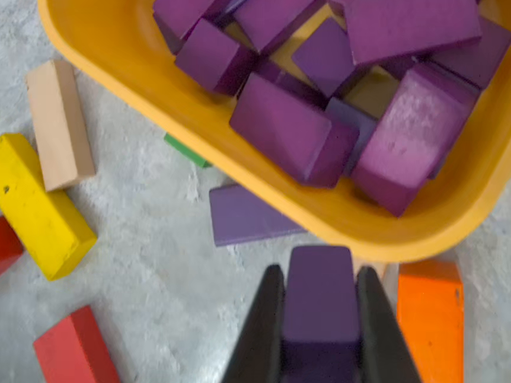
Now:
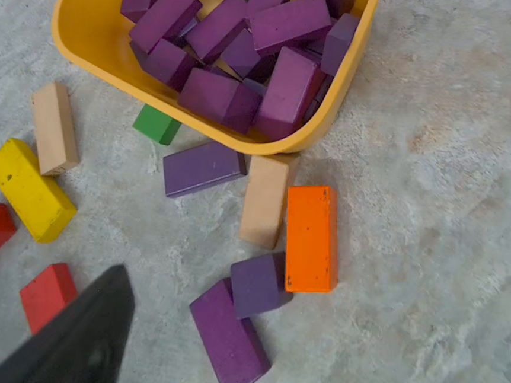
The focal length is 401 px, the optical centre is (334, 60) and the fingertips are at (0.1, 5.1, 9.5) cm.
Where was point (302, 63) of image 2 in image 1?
[433, 97]
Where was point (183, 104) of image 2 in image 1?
[238, 131]
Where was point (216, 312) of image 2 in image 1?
out of view
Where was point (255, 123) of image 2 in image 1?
[350, 172]
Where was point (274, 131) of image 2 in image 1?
[378, 191]
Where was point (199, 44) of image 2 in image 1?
[255, 28]
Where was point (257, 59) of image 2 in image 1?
[350, 71]
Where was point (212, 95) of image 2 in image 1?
[289, 136]
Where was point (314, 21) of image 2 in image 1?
[454, 26]
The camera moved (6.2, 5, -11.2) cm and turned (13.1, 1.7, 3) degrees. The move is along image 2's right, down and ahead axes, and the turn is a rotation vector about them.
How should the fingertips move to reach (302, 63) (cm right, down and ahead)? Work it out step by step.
In image 1: (433, 97)
Lens distortion: small
Without the rotation = (433, 97) rotated by (-13.1, -1.7, -3) degrees = (429, 187)
Shift in x = 429 − 302 = 127 px
Pixels from centre = 429 − 334 = 95 px
Depth = (focal length × move right − pixels from centre × move ahead) ÷ shift = (401 × 6.2 − 95 × (-11.2)) ÷ 127 = (2486.2 − (-1064)) ÷ 127 = 3550.2 ÷ 127 = 28.0 cm
Right of the camera = (x − centre x) × depth ÷ focal length = (302 − 334) × 28.0 ÷ 401 = -2.2 cm
Down from the camera = (y − centre y) × depth ÷ focal length = (63 − 60) × 28.0 ÷ 401 = 0.2 cm
Offset = (right, down, depth) − fingertips = (-2.2, 0.2, 28.0) − (0.1, 5.1, 9.5) = (-2.3, -4.9, 18.5) cm
Would closing now pinch that exact spot? no
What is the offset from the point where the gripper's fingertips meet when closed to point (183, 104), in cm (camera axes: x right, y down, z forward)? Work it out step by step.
In image 1: (238, 131)
Lens distortion: small
Without the rotation = (238, 131) rotated by (-13.1, -1.7, -3) degrees = (224, 238)
Shift in y = 238 − 104 = 134 px
Pixels from centre = 238 − 60 = 178 px
Depth = (focal length × move down − pixels from centre × move ahead) ÷ shift = (401 × 5 − 178 × (-11.2)) ÷ 134 = (2005 − (-1993.6)) ÷ 134 = 3998.6 ÷ 134 = 29.8 cm
Right of the camera ≈ -11.2 cm
Down from the camera ≈ 3.1 cm
Offset = (right, down, depth) − fingertips = (-11.2, 3.1, 29.8) − (0.1, 5.1, 9.5) = (-11.3, -2.0, 20.3) cm
Would closing now pinch that exact spot? no
